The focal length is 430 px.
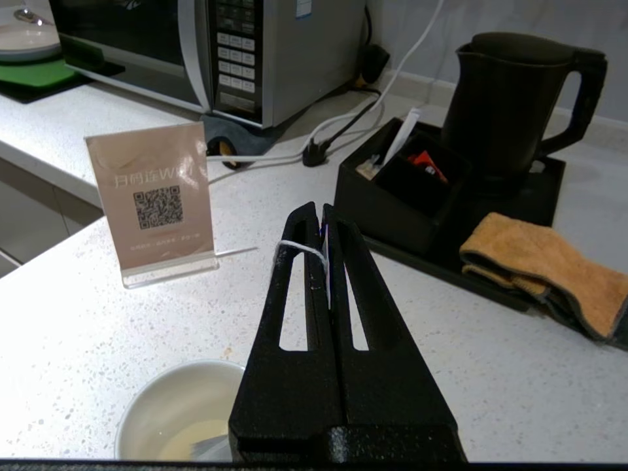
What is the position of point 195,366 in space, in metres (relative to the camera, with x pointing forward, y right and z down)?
(0.254, -0.072, 0.080)

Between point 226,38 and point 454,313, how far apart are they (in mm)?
466

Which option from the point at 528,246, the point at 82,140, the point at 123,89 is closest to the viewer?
the point at 528,246

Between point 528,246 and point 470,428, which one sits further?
point 528,246

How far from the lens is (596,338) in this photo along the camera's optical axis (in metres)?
0.418

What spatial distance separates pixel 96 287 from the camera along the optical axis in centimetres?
41.9

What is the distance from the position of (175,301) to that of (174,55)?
1.390 feet

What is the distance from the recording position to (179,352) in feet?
1.213

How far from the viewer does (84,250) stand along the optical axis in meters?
0.458

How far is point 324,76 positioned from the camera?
767 mm

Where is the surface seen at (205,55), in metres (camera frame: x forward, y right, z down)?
(0.614, -0.158, -0.262)

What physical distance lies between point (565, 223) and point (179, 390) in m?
0.531

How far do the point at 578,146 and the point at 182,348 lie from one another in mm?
729

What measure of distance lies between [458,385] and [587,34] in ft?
2.084

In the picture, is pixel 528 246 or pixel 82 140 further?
pixel 82 140

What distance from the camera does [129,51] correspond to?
0.697 m

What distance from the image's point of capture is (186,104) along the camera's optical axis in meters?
0.693

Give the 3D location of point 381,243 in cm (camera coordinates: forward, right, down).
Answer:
(48.8, 7.5, 1.0)

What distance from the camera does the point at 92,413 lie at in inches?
12.57

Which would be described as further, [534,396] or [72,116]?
[72,116]

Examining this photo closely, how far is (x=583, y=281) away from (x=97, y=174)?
1.632 feet

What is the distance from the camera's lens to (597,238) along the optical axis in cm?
55.6

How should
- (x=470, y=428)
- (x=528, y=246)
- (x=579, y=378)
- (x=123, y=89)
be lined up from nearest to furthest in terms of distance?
1. (x=470, y=428)
2. (x=579, y=378)
3. (x=528, y=246)
4. (x=123, y=89)
